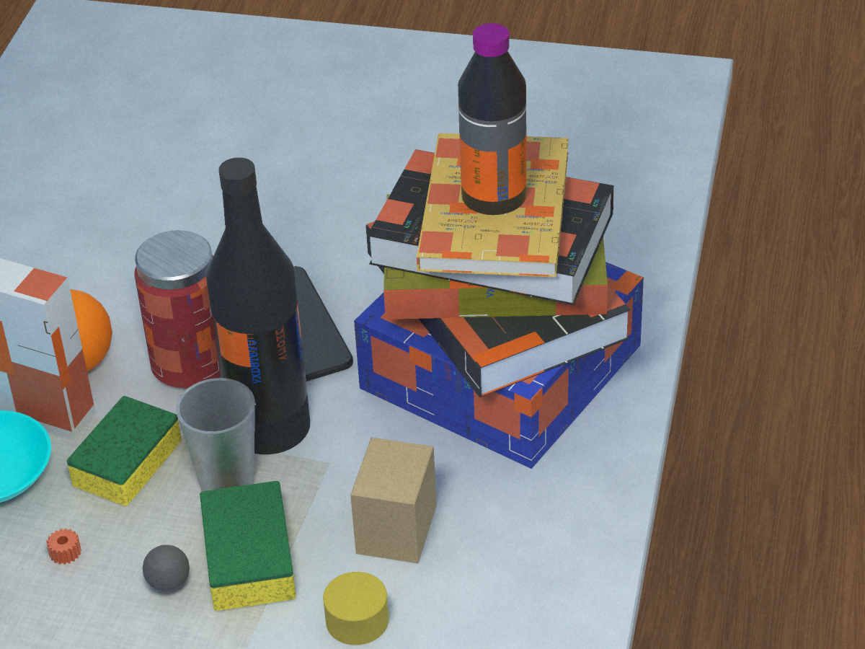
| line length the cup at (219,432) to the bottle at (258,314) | 0.1 m. |
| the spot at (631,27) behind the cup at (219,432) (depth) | 1.7 m. |
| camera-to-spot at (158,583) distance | 1.7 m. |
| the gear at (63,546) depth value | 1.8 m. |
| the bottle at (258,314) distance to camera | 1.7 m. |
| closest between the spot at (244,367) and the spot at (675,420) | The spot at (244,367). |
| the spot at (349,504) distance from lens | 1.8 m. |
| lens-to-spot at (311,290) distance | 2.0 m. |
